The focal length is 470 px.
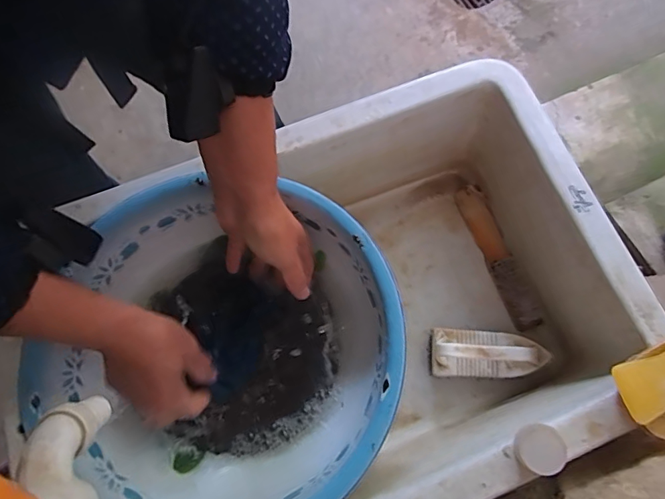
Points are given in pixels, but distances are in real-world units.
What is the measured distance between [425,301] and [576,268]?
0.207m

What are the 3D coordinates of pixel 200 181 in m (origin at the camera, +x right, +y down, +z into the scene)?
(-0.137, -0.073, 0.505)

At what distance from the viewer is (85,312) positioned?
0.416 meters

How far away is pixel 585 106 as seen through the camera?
1.125 meters

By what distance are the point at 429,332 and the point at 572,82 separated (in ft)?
3.428

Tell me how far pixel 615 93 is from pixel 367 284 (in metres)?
1.022

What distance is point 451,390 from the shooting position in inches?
23.98

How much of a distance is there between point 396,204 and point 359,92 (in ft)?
2.595

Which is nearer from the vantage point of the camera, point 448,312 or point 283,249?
point 283,249

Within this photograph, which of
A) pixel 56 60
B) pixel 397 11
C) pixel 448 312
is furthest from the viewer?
pixel 397 11

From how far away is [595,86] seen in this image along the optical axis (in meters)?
1.118

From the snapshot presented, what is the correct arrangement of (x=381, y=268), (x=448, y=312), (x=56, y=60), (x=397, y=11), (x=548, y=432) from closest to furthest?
(x=548, y=432), (x=381, y=268), (x=56, y=60), (x=448, y=312), (x=397, y=11)

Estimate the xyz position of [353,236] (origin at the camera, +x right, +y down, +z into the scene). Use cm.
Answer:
(2.2, -1.4, 47.6)

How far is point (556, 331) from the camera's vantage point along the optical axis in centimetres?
59.3

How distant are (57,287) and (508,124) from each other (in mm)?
471

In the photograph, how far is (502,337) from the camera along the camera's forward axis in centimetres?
58.0

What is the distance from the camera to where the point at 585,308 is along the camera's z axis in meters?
0.505

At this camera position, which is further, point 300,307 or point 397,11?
point 397,11

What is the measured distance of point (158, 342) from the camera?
45.5 cm

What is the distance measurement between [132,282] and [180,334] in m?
0.116

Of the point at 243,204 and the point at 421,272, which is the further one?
the point at 421,272

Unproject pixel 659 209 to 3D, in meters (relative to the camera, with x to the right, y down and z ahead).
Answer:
(0.631, -0.078, 0.858)

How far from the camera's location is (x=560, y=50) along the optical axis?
1.355 meters
